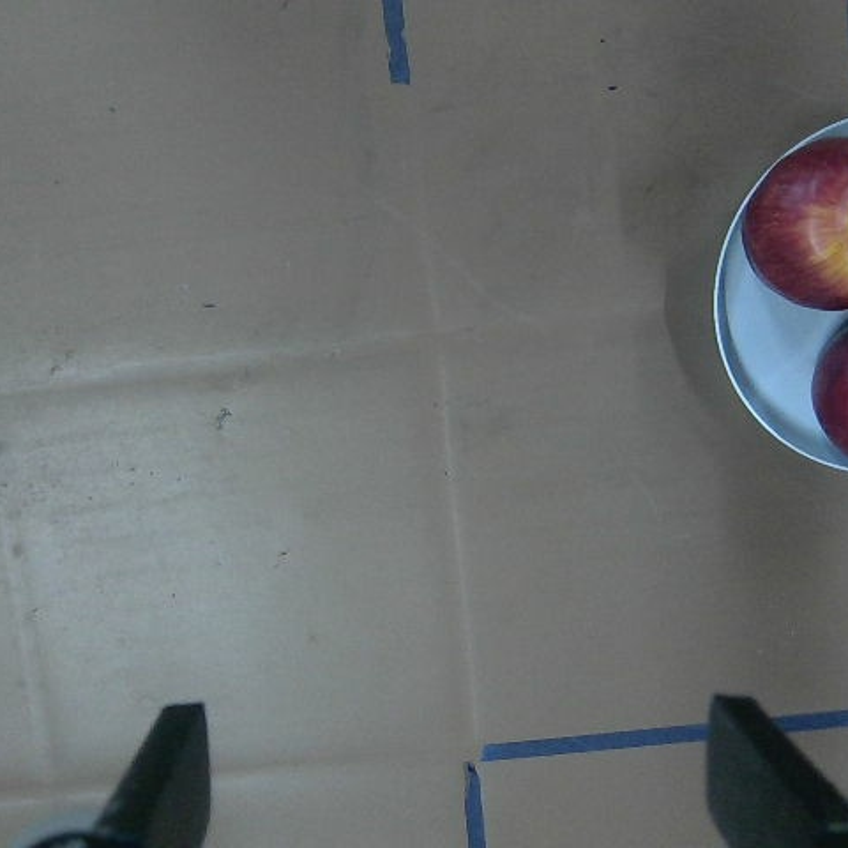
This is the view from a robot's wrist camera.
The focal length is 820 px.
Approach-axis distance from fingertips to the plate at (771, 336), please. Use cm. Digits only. 28.4
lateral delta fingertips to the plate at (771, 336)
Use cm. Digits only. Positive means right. 18.6
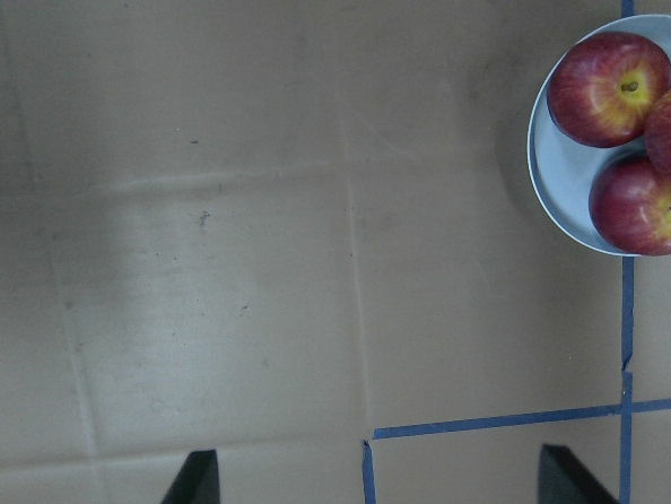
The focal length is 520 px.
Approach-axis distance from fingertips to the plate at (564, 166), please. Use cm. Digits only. 28.2
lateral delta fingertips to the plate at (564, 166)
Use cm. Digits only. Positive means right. 17.1
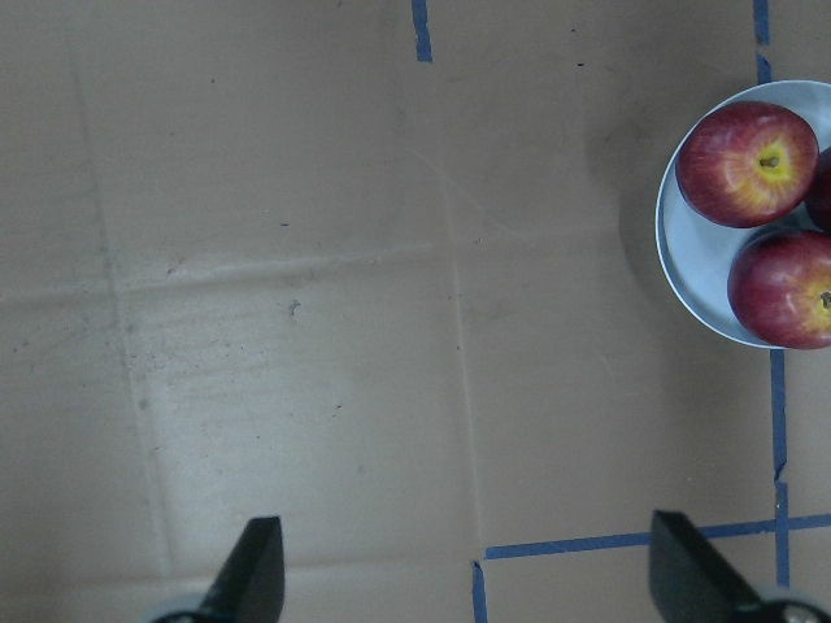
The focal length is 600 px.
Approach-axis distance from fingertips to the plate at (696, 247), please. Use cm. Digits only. 28.4
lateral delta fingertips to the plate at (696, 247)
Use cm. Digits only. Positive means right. 18.6
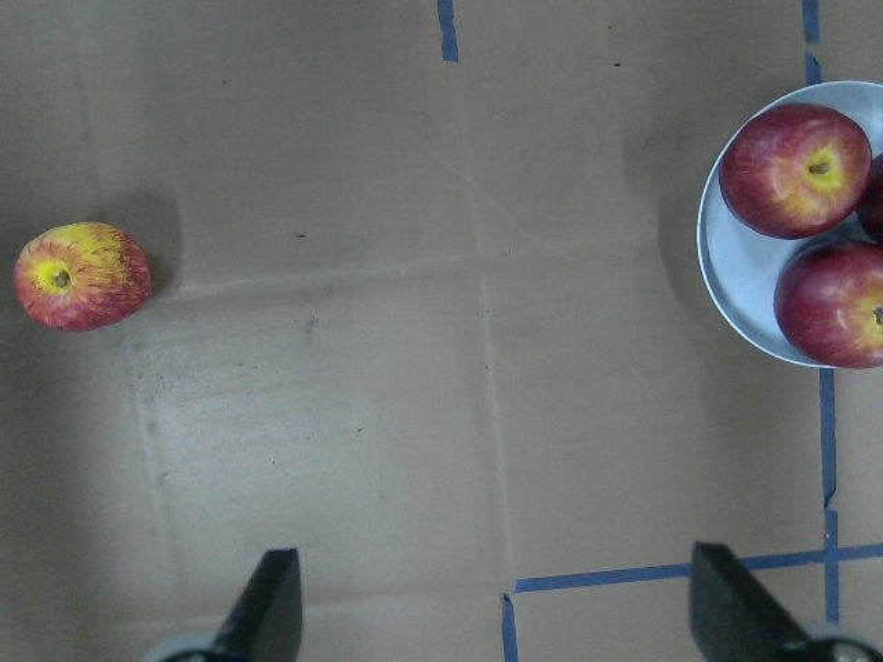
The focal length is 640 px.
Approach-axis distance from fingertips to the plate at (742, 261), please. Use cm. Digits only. 28.2
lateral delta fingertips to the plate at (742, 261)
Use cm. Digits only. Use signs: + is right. 18.7
